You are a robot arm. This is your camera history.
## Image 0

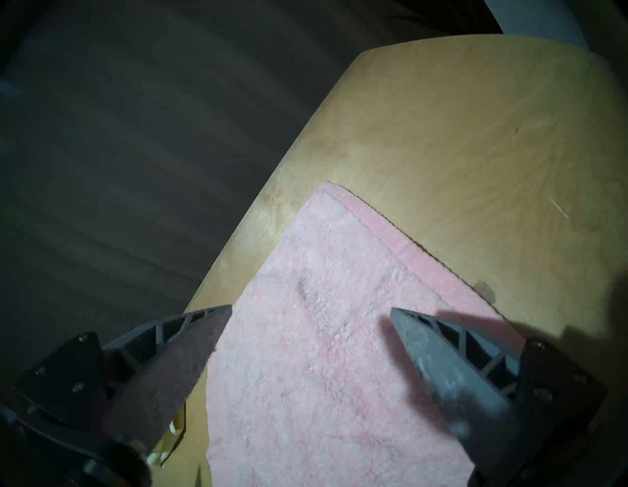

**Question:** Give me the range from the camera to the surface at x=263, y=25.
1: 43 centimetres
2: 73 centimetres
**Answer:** 2

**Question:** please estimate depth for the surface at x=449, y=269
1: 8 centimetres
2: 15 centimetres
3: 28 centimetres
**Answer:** 2

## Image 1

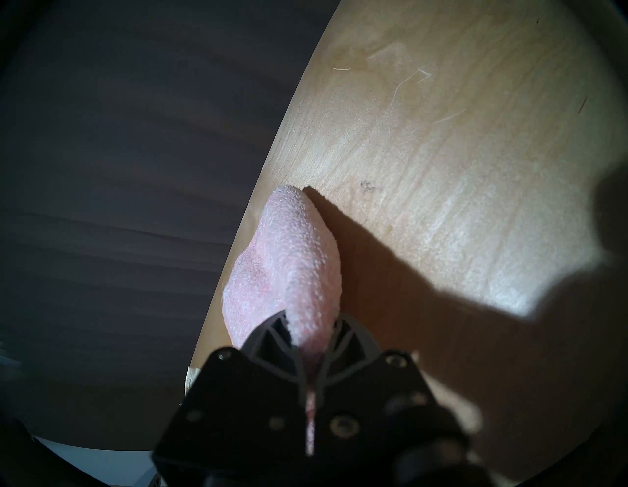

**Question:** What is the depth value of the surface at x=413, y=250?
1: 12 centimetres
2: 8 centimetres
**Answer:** 1

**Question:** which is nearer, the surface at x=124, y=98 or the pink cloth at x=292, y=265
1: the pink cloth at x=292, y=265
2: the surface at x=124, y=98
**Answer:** 1

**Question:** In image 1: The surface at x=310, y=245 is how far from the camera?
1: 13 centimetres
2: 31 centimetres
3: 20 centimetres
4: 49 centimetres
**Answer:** 1

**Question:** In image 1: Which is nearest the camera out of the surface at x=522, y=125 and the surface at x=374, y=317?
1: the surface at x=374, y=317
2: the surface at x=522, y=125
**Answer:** 2

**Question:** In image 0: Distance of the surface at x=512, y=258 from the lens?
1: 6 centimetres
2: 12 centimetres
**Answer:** 2

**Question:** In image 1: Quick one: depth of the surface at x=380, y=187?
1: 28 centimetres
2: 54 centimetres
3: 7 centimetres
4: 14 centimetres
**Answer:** 4

